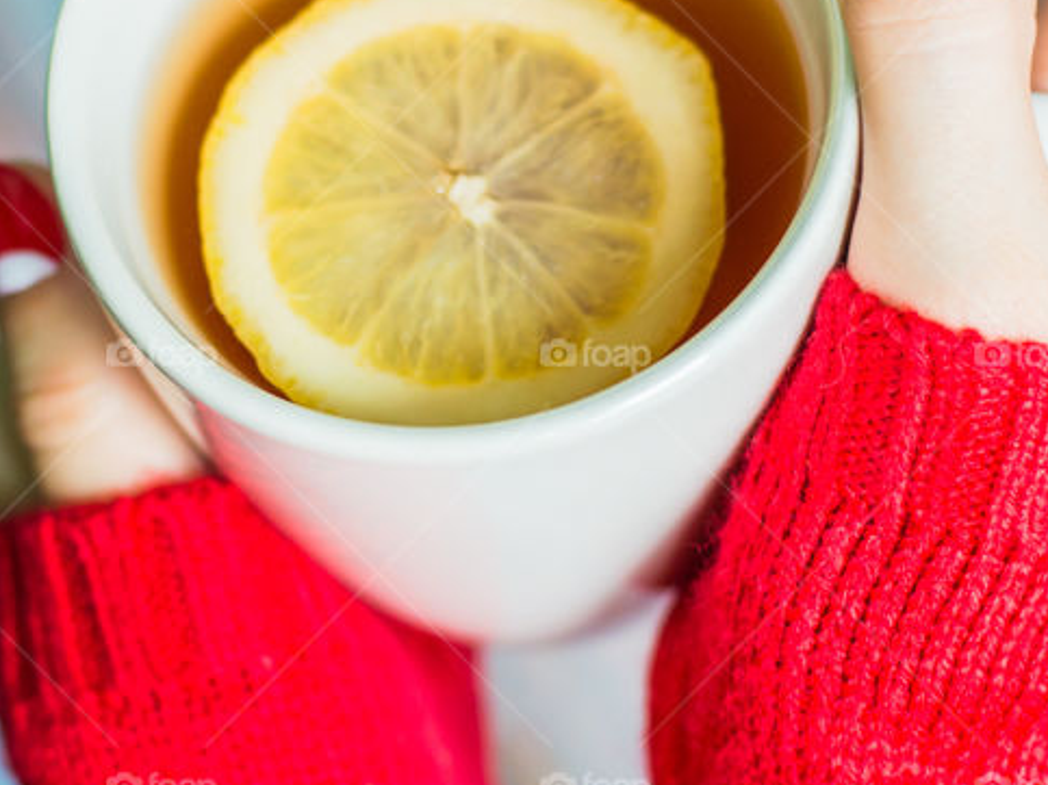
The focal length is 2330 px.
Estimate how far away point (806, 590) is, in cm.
25.4
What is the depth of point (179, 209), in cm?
26.5
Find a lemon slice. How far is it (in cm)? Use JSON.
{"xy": [461, 191], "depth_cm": 26.2}
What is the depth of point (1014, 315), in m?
0.242
